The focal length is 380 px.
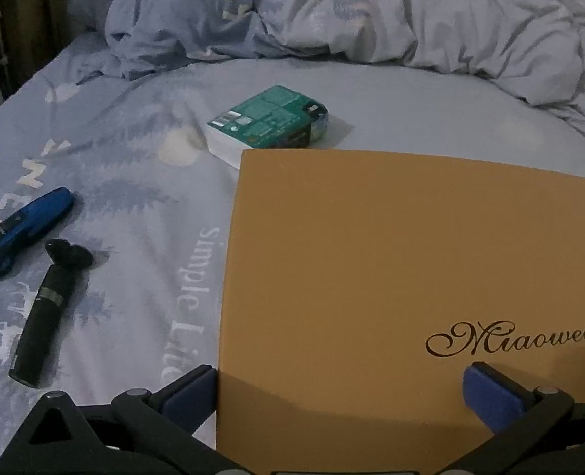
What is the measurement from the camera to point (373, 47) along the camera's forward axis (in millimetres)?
681

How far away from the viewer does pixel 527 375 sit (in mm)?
131

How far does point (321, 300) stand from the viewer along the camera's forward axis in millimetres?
155

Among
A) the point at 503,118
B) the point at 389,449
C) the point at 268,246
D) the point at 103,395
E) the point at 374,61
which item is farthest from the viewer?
the point at 374,61

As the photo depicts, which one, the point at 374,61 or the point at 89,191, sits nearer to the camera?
the point at 89,191

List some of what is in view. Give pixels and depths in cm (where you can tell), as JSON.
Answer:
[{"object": "green carton", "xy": [268, 121], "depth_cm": 44.3}, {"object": "crumpled grey-blue duvet", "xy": [361, 10], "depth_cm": 64.5}, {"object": "blue shaver", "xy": [22, 232]}, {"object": "large flat orange-brown box", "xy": [427, 263], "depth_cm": 16.7}]

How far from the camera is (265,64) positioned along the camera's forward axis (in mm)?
675

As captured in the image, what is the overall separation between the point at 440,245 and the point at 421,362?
6.3cm

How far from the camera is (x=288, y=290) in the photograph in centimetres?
15.8

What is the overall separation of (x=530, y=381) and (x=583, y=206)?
0.474 feet

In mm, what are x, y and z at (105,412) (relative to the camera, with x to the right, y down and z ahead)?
(-51, 43, 83)

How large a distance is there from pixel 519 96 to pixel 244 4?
2.065ft

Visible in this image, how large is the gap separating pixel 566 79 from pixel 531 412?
0.912 metres

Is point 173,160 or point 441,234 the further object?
point 173,160

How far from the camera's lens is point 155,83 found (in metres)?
0.618

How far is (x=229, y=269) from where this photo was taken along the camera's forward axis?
0.545 feet

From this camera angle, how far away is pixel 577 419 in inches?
2.57

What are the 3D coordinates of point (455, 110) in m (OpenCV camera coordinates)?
(0.285, -0.239, 0.616)
